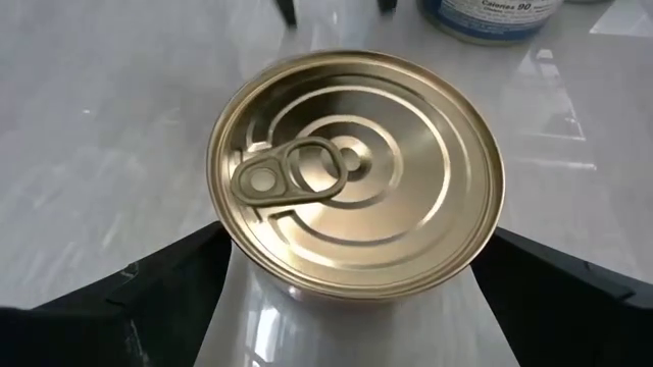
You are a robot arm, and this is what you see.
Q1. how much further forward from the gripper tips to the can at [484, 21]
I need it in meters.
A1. The can at [484, 21]: 0.108 m.

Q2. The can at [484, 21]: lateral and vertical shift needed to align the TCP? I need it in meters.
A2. Go 0.077 m right and 0.076 m up.

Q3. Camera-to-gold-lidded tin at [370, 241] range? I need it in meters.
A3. Depth: 0.090 m.

